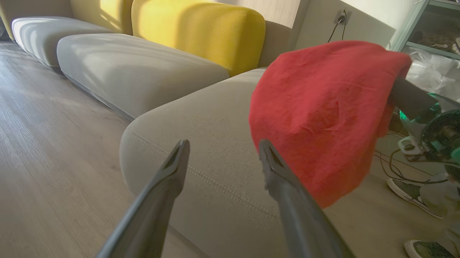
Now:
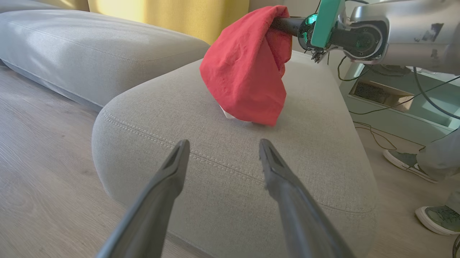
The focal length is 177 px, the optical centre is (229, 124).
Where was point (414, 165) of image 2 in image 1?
[417, 197]
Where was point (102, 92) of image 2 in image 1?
[134, 106]
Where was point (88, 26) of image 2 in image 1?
[128, 52]
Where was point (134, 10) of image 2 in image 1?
[167, 36]
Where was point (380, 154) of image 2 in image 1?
[384, 182]
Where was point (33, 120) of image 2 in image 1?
[80, 123]
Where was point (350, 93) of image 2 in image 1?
hidden
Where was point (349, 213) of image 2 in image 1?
[280, 219]
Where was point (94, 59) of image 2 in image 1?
[130, 81]
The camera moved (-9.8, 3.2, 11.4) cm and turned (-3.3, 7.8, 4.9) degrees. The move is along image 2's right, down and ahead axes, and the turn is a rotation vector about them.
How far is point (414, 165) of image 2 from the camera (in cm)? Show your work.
In image 1: (417, 197)
Lens distortion: too large to triangulate
Depth ~ 85.1 cm
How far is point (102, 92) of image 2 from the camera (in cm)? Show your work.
In image 1: (134, 106)
Lens distortion: small
Without the rotation = (134, 106) rotated by (3.3, -7.8, -4.9) degrees = (98, 104)
Disparity in y = 104 - 92 = 12 px
Pixels from centre = 104 - 124 = -20 px
Depth = (focal length * move down - pixels from centre * move ahead) / disparity = (177 * 3.2 - (-20) * 11.4) / 12 = (566.4 - (-228)) / 12 = 794.4 / 12 = 66.2 cm
